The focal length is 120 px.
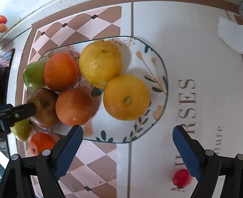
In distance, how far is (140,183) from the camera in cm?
17.9

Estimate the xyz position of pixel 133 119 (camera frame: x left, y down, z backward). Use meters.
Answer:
(-0.014, 0.025, -0.152)

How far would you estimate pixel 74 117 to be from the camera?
0.155m

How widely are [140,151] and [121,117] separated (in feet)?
0.257

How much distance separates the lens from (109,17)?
21.5 cm

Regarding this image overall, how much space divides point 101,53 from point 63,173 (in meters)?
0.130

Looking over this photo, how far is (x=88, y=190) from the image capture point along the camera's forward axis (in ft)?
0.657

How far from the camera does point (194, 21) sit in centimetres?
17.5

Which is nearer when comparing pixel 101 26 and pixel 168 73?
pixel 168 73

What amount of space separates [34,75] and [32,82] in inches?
0.51

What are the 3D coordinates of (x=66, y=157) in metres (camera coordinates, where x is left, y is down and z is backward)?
(0.041, 0.044, -0.080)

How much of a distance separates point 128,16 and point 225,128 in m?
0.271

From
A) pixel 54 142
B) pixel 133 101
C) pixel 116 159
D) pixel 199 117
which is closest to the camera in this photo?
pixel 133 101

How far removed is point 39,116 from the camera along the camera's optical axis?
0.511ft

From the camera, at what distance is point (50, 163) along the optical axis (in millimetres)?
66

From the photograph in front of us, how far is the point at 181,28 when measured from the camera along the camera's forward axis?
18.1 centimetres

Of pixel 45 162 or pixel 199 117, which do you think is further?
pixel 199 117

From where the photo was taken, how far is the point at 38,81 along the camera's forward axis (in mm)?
187

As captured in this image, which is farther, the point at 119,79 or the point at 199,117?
the point at 199,117

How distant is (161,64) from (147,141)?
115 millimetres

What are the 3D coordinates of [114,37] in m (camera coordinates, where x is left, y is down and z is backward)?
(0.012, -0.095, -0.178)

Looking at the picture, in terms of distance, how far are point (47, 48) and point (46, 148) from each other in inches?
8.83

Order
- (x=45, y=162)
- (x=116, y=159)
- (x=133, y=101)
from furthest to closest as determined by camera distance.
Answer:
(x=116, y=159) > (x=133, y=101) > (x=45, y=162)
